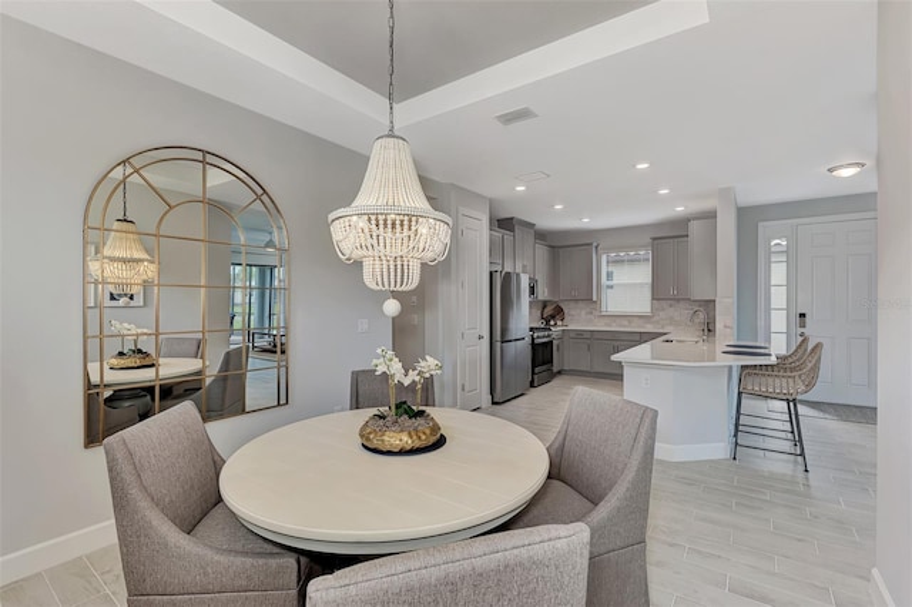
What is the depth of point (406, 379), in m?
1.731
